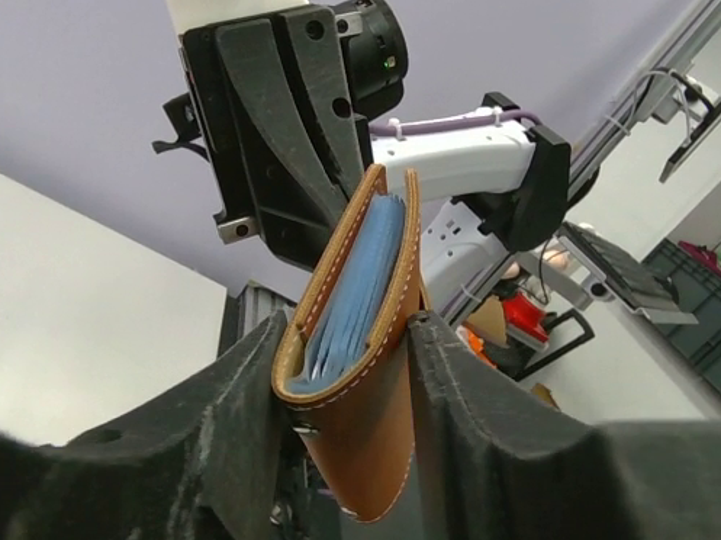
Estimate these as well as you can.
[INFO] greater camera distance (the spot at pixel (167, 443), the blue pockets at (354, 280)): The blue pockets at (354, 280).
[INFO] distance the blue pockets at (354, 280) to the spot at pixel (200, 424): 6.7 cm.
[INFO] camera range gap the spot at pixel (704, 309) over the spot at pixel (200, 424): 232.6 cm.
[INFO] depth of the spot at pixel (647, 238): 276.3 cm.
[INFO] farther from camera (the spot at pixel (242, 492) vs the spot at pixel (303, 243)): The spot at pixel (303, 243).
